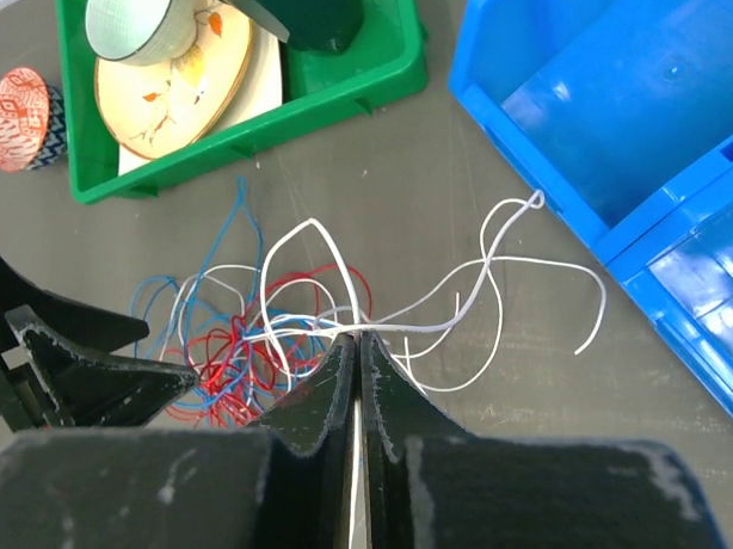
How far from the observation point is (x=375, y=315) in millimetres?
382

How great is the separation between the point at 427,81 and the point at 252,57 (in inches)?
6.48

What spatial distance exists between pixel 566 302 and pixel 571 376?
0.166 ft

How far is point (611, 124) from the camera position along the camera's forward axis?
1.021ft

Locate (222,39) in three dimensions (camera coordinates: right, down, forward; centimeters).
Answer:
(-13.4, -21.9, 43.6)

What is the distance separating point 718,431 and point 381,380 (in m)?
0.29

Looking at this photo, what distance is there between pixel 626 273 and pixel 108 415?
303 millimetres

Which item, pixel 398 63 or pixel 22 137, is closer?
pixel 398 63

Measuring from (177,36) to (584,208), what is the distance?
373 mm

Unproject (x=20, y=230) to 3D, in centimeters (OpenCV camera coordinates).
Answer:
(-44.7, -5.6, 60.3)

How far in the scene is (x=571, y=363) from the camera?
317mm

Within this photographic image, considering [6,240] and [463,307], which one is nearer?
[463,307]

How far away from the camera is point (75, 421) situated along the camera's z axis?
0.845 feet

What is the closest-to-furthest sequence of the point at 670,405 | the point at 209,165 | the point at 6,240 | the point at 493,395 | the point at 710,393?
the point at 710,393
the point at 670,405
the point at 493,395
the point at 209,165
the point at 6,240

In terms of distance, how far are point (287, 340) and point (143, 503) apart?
39.2 centimetres

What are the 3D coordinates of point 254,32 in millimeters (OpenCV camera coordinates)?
(-101, -218, 420)

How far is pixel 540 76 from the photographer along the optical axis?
1.084ft

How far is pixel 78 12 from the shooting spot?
49.3cm

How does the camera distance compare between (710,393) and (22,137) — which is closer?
(710,393)

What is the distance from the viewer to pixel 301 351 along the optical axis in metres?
0.41

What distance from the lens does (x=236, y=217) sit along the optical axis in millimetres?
450

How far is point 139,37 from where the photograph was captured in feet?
1.40

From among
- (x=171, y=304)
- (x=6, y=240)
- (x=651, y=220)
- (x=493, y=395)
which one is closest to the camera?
(x=651, y=220)
